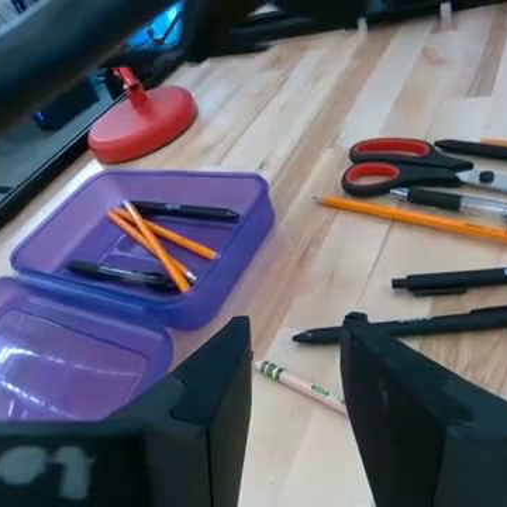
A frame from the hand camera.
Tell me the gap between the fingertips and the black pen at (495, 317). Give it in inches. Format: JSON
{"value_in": 7.2}
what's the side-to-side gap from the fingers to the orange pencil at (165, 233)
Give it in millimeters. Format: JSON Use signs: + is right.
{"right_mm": -93}
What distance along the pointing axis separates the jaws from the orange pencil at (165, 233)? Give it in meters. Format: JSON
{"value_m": 0.292}
